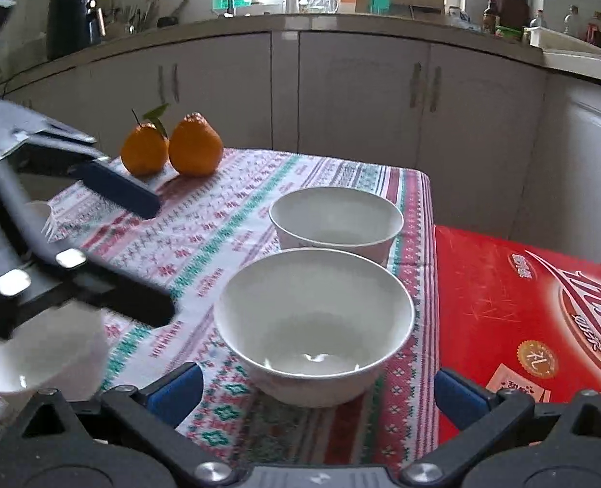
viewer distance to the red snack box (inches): 9.6
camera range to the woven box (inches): No woven box visible.
